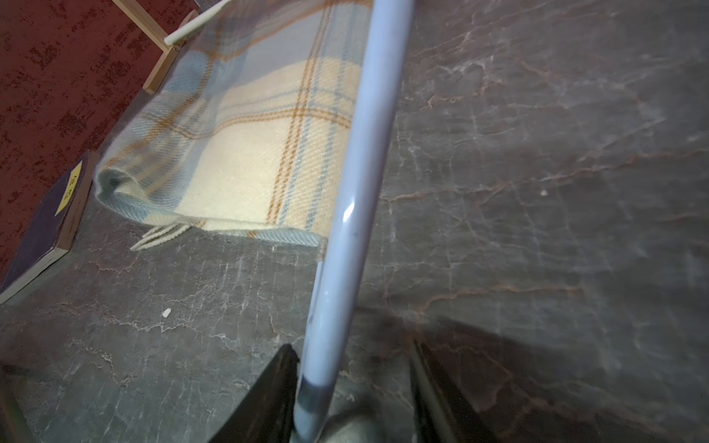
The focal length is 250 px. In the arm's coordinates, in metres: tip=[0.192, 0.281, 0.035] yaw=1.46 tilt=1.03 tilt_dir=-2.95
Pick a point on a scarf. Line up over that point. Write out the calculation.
Scarf: pixel (249, 153)
Going straight down, the gripper lands at: (351, 359)
Offset right in the picture ≈ -0.075 m
Offset up in the picture ≈ 0.116 m
Picture right, in the arm's axes = (cos(yaw), sin(yaw)) = (cos(1.46), sin(1.46)) = (0.111, 0.994)
Picture up, in the arm's axes = (-sin(yaw), cos(yaw)) = (-0.994, 0.111)
Move = offset right × picture right + offset up × picture up = -0.075 × (0.111, 0.994) + 0.116 × (-0.994, 0.111) = (-0.124, -0.062) m
Target = tip + move = (0.192, 0.281) + (-0.124, -0.062) = (0.068, 0.219) m
Distance to move = √((-0.124)² + (-0.062)²) = 0.139 m
Lined up already (within 0.02 m)? 0.139 ≥ 0.02, so no
